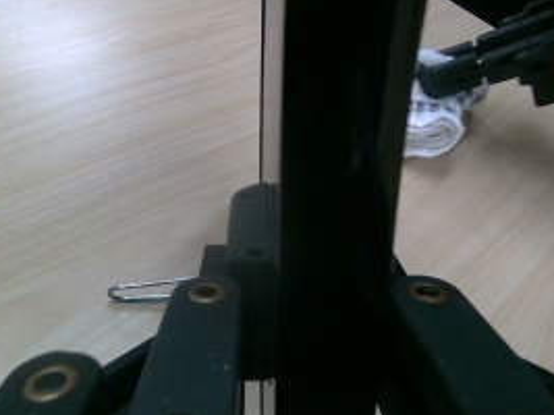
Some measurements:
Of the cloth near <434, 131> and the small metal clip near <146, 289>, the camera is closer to the small metal clip.
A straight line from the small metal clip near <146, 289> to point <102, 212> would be 2.1 inches long.
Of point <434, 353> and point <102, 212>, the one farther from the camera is point <102, 212>.
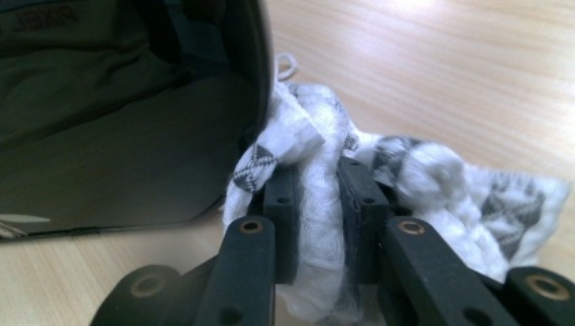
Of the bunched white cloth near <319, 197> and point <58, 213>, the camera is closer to the bunched white cloth near <319, 197>.
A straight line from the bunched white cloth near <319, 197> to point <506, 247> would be 2.1 inches long.
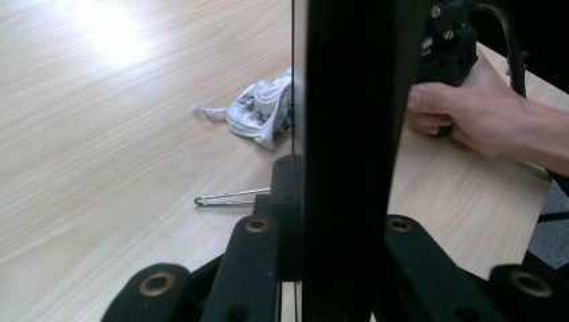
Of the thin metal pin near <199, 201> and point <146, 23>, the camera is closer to the thin metal pin near <199, 201>.
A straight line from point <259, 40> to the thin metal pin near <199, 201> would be 8.3 inches long.
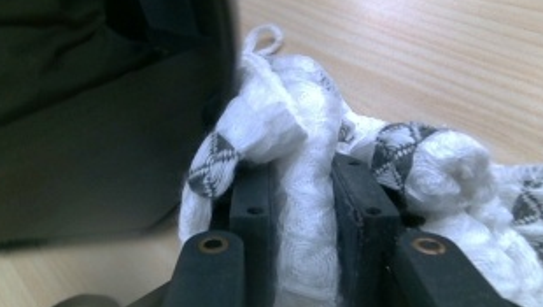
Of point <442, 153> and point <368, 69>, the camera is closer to point <442, 153>.
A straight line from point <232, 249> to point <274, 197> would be 0.9 inches long.
